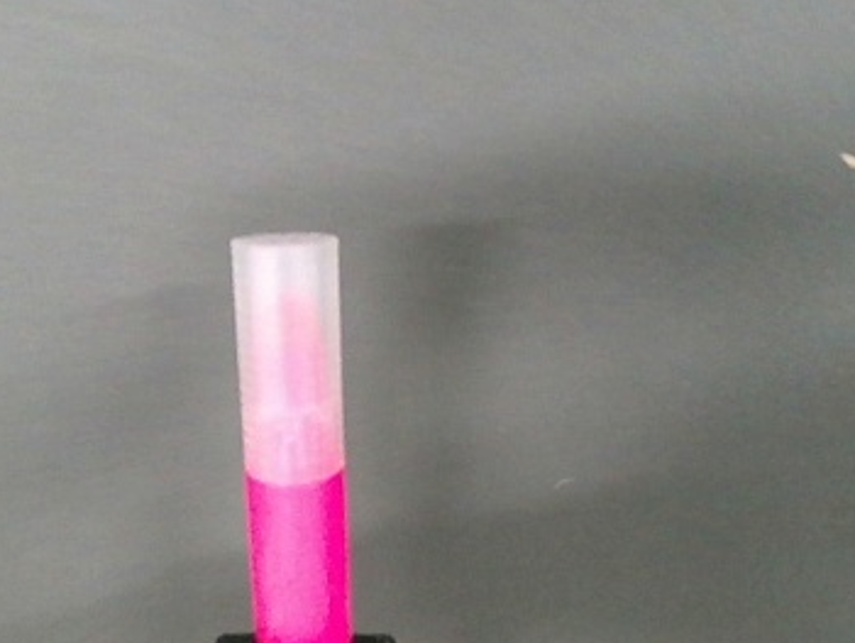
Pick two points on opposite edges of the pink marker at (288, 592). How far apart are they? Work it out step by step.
True span ≈ 1.5 cm
Endpoints: (253, 594), (349, 589)
Span in pixels = √((349 - 253)² + (594 - 589)²) = 96 px
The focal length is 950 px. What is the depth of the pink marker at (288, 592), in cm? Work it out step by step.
Distance = focal length × true span / span in pixels = 950 × 1.5 / 96 = 14.8 cm
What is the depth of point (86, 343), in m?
0.20
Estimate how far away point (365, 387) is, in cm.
20.1
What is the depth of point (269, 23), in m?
0.18
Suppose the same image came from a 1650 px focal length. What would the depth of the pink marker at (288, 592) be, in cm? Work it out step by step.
Distance = focal length × true span / span in pixels = 1650 × 1.5 / 96 = 25.8 cm
